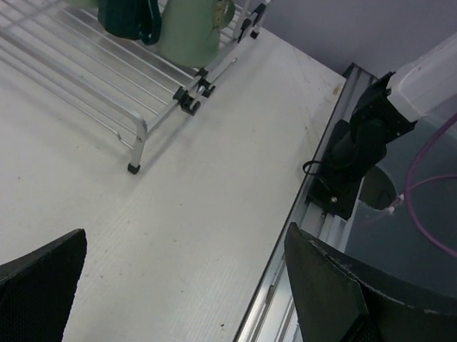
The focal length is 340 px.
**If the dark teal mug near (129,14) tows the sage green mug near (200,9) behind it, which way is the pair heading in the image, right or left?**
Left.

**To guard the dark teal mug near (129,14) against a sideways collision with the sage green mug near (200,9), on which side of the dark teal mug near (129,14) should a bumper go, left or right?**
Right.

